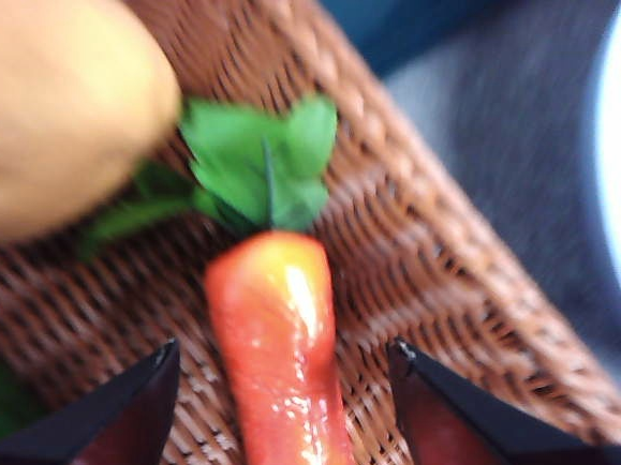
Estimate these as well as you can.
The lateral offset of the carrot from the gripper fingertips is 0.003 m to the left.
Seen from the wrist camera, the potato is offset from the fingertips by 0.058 m to the left.
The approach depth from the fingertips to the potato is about 0.016 m.
